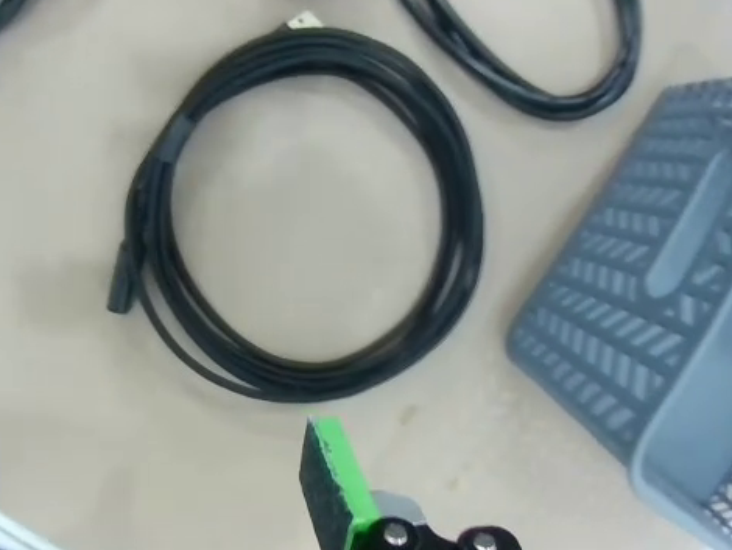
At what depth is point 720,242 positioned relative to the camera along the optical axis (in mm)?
202

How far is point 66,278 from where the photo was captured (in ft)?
0.781

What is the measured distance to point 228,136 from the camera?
0.241 metres

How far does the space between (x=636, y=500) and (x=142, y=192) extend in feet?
1.237

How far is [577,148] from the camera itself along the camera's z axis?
0.284 metres

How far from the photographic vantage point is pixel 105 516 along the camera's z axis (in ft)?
0.879

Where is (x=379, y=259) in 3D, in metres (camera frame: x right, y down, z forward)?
(0.006, -0.007, 0.269)

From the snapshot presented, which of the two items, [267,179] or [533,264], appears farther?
[533,264]

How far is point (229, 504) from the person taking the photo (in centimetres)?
28.1

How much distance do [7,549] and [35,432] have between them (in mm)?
93

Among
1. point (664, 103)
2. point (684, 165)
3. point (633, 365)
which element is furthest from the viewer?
point (664, 103)

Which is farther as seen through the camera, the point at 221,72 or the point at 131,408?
the point at 131,408

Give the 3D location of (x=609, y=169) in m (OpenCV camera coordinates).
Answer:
(0.137, -0.059, 0.293)

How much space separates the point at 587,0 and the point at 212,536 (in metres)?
0.359

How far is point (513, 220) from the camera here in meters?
0.282

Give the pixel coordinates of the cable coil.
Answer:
(460, 225)

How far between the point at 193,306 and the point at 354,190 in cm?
9.0

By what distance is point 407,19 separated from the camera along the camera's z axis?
247 mm
